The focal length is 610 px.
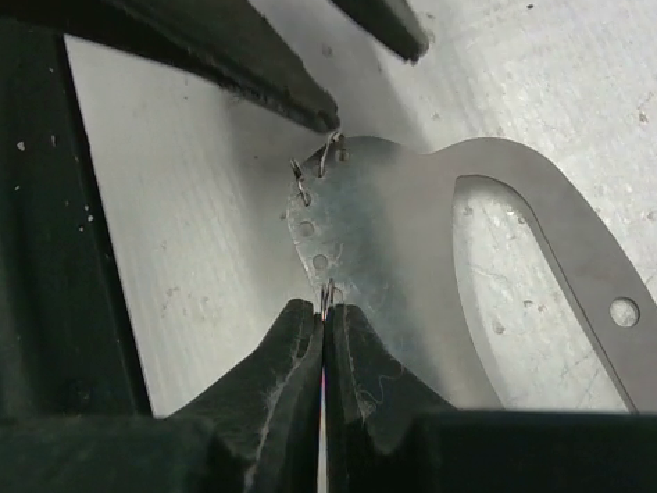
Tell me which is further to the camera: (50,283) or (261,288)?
(50,283)

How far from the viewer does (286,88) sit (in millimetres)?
147

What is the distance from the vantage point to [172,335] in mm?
199

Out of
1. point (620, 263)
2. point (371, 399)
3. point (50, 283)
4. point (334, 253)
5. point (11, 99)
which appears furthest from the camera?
point (11, 99)

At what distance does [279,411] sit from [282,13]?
16.8 cm

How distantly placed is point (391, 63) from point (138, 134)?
9.4 cm

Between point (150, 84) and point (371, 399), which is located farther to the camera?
point (150, 84)

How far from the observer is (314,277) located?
0.623ft

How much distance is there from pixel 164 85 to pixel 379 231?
99 millimetres

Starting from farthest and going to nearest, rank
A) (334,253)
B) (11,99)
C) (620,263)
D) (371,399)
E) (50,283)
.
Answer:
1. (11,99)
2. (50,283)
3. (334,253)
4. (620,263)
5. (371,399)

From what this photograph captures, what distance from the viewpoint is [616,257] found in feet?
0.550

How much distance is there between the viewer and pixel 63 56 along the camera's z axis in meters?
0.235

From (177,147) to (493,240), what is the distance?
0.113 m

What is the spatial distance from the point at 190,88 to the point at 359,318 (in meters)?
0.126

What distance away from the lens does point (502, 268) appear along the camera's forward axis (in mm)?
175

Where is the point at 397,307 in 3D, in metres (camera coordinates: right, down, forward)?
(0.021, 0.018, 0.180)

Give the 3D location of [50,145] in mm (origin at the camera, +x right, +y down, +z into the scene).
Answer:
(-105, -38, 227)

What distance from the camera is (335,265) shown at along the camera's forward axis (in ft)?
0.618

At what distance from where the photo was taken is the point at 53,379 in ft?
0.679

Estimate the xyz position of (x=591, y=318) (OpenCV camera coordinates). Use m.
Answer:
(0.073, 0.020, 0.166)

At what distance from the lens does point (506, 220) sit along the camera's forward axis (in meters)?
0.178

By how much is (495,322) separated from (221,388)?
10.4 centimetres

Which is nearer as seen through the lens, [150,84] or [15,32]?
[150,84]
